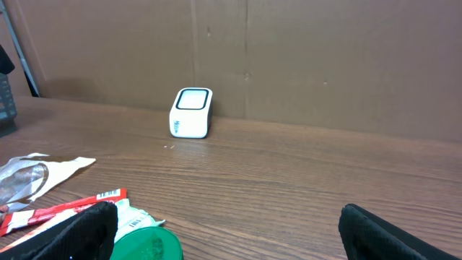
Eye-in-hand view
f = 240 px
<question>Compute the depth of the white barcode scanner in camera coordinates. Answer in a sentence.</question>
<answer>The white barcode scanner appears at a camera distance of 0.535 m.</answer>
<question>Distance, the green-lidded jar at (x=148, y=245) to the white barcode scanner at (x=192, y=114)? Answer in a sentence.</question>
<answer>The estimated distance from the white barcode scanner to the green-lidded jar is 0.362 m.</answer>
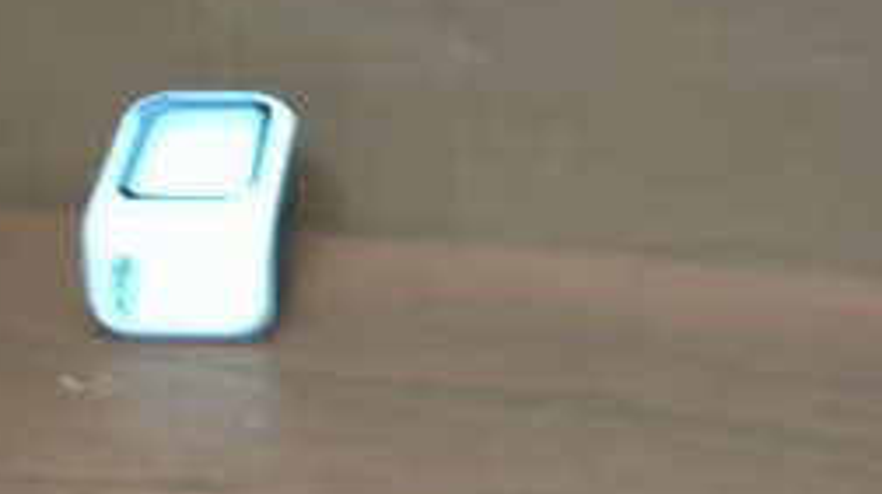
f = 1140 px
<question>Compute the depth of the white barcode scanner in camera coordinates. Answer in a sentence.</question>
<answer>The white barcode scanner appears at a camera distance of 0.541 m.</answer>
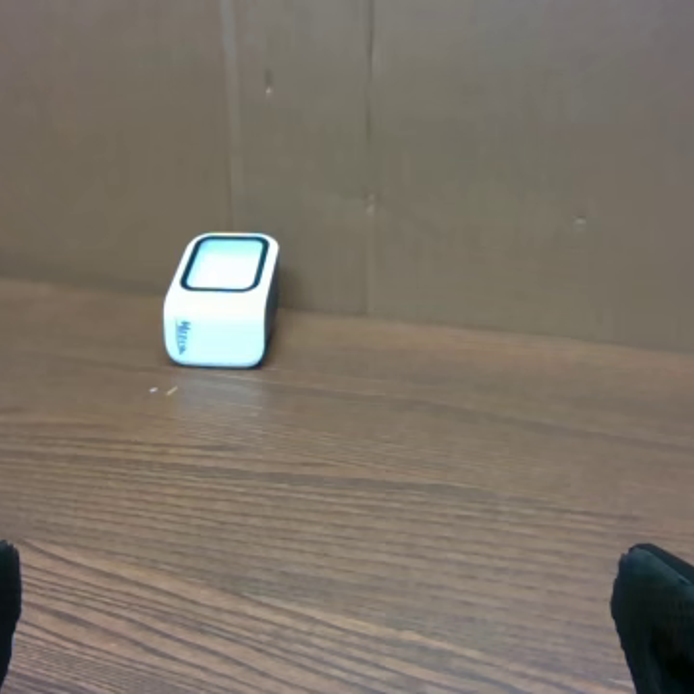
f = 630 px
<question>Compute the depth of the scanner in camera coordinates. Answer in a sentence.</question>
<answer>The scanner appears at a camera distance of 0.535 m.</answer>
